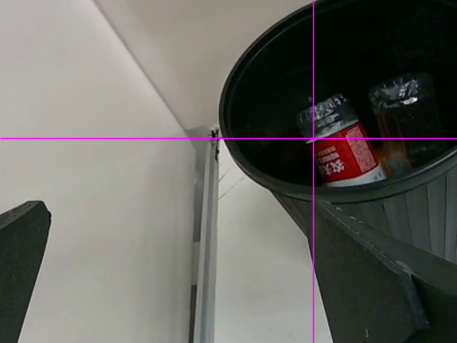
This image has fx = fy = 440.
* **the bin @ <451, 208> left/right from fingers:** Right by 21.6 cm
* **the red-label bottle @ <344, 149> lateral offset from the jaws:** Right by 16.2 cm
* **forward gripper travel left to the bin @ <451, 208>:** 11.9 cm
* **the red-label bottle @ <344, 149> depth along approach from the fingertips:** 22.8 cm
